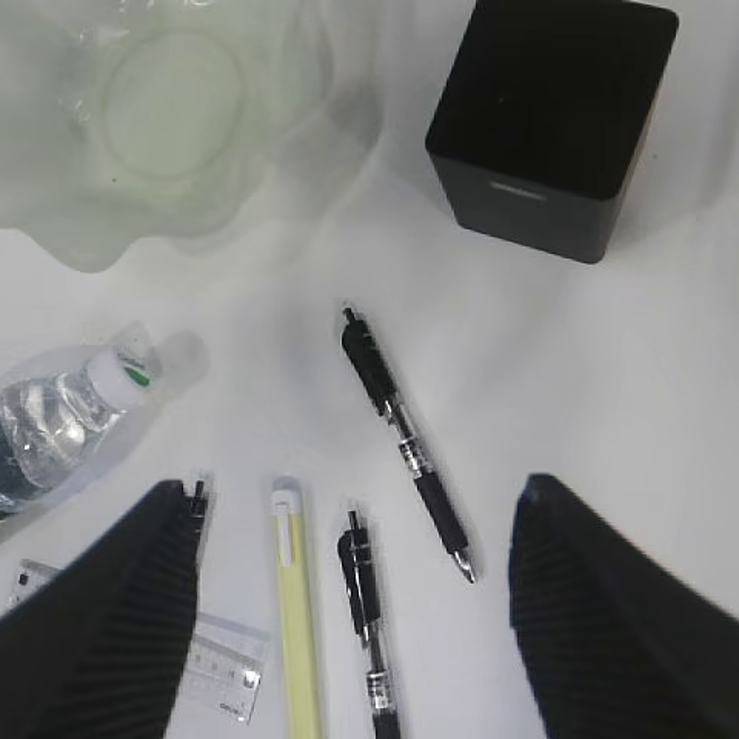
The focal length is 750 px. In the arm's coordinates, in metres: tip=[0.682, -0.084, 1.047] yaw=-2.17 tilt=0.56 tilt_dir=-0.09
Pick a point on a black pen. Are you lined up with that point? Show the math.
Black pen: pixel (359, 345)
Going straight down, the gripper lands at: (492, 419)
Gap right in the picture ≈ -0.066 m
Gap up in the picture ≈ 0.037 m
Picture right, in the arm's axes = (cos(yaw), sin(yaw)) = (cos(-2.17), sin(-2.17)) = (-0.564, -0.826)
Picture up, in the arm's axes = (-sin(yaw), cos(yaw)) = (0.826, -0.564)
Move = gap right × picture right + gap up × picture up = -0.066 × (-0.564, -0.826) + 0.037 × (0.826, -0.564) = (0.068, 0.034) m
Goal = tip + move = (0.682, -0.084) + (0.068, 0.034) = (0.750, -0.050) m
Length of the move = √(0.068² + 0.034²) = 0.076 m
Lined up (within 0.02 m)? 0.076 ≥ 0.02, so no
